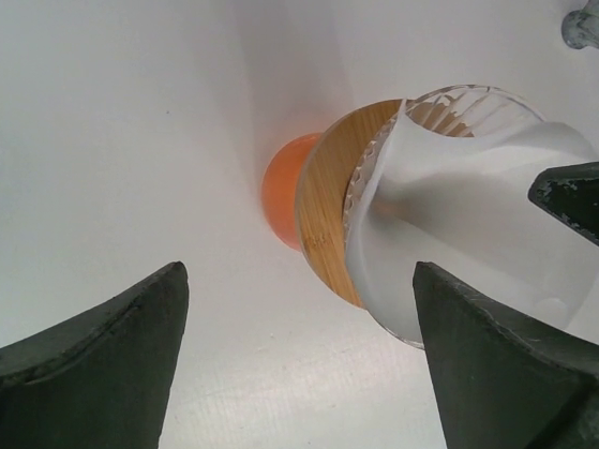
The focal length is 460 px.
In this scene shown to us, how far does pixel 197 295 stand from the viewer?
33.7 centimetres

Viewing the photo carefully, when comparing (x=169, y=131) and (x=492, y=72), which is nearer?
(x=169, y=131)

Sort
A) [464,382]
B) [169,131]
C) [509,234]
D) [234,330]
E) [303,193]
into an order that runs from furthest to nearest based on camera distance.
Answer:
[234,330] > [169,131] > [303,193] > [509,234] > [464,382]

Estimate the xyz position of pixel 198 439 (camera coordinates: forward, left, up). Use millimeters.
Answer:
(351, 76, -163)

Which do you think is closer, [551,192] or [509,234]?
[551,192]

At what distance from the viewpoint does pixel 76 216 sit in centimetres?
31.1

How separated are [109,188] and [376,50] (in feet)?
0.717

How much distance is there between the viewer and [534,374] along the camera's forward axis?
0.235ft

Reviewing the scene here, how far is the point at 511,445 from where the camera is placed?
0.080 metres

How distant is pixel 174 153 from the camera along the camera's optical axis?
32.1cm

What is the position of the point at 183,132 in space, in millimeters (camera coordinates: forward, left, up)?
(321, 81, 64)

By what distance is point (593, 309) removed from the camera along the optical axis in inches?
16.72

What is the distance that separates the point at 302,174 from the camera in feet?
0.679

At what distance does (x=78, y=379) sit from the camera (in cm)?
7.9

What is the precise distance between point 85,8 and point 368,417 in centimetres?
37.0

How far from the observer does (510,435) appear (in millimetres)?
81

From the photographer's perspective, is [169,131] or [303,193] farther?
[169,131]

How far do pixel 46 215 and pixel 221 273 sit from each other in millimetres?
123

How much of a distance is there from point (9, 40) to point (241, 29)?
5.83 inches

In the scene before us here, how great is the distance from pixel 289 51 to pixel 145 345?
27.1cm

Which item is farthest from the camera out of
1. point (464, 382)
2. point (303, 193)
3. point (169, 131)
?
point (169, 131)

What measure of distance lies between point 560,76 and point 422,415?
1.030 ft

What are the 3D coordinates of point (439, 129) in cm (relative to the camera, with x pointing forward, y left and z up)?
(15.8, -4.9, 3.3)
